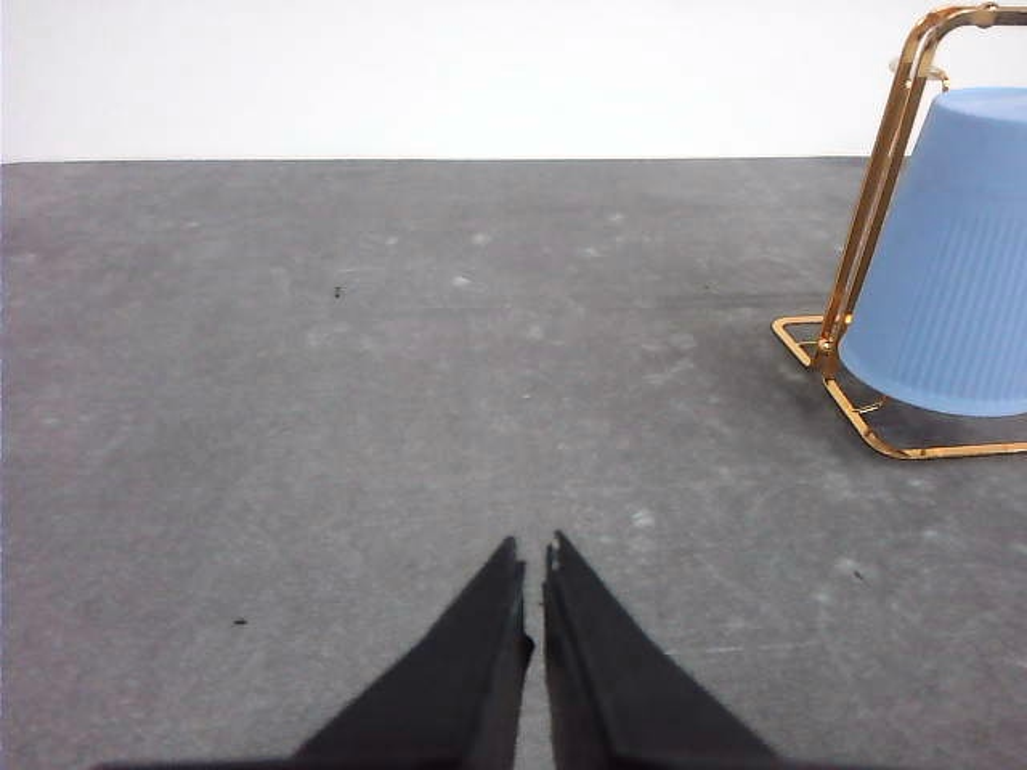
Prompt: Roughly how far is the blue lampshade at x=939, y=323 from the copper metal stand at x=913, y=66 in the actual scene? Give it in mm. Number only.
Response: 111

